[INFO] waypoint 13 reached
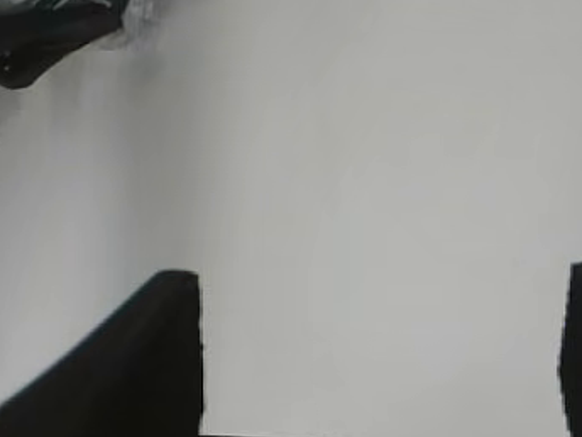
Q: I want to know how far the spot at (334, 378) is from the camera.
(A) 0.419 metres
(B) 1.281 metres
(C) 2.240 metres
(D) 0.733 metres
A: A
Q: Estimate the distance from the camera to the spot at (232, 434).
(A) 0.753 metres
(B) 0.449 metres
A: B
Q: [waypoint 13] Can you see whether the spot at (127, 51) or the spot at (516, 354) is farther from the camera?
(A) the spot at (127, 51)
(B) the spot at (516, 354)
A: A
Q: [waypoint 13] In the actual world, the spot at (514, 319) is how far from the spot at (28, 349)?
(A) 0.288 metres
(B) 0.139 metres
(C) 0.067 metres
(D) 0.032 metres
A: A
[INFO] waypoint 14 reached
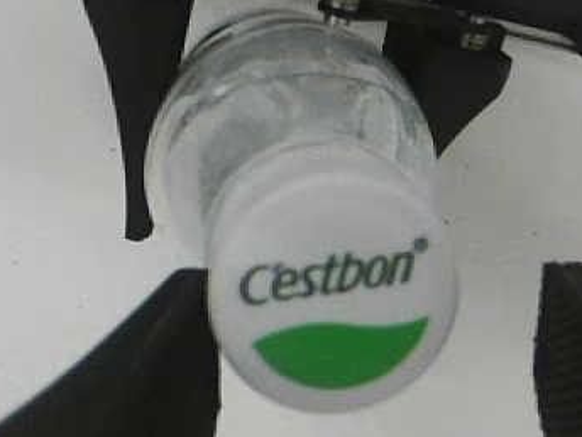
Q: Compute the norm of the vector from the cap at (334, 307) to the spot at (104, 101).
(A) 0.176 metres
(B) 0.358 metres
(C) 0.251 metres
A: A
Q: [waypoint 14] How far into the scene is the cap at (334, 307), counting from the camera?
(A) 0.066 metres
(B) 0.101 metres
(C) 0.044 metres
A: B
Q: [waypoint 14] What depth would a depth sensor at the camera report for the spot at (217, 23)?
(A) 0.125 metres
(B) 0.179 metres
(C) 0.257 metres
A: C
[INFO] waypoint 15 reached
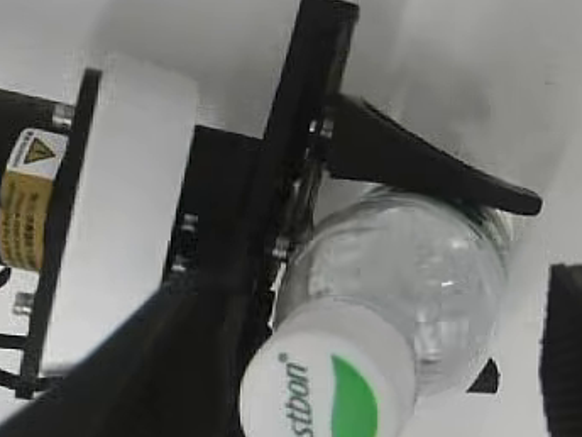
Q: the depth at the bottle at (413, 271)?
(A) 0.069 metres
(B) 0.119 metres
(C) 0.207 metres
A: C
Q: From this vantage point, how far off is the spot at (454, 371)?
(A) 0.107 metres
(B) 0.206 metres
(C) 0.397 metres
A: B
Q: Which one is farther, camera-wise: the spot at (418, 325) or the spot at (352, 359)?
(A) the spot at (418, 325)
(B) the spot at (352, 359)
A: A
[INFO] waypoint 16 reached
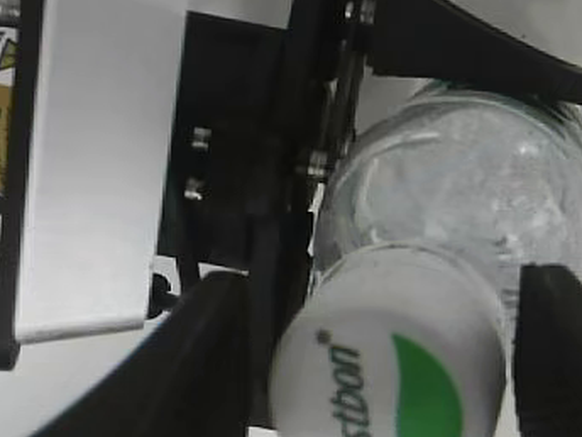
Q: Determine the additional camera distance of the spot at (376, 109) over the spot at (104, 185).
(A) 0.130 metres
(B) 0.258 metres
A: A
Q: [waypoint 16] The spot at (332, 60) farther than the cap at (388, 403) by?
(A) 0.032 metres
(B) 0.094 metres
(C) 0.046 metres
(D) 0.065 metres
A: B
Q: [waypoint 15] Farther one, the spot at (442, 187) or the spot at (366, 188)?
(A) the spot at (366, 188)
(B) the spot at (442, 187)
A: A
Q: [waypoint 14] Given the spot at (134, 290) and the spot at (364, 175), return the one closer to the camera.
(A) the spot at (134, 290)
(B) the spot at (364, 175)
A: B
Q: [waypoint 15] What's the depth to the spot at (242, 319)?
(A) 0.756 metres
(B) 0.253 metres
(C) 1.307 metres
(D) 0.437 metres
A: B
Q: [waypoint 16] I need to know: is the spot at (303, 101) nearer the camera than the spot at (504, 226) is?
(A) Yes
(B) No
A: B
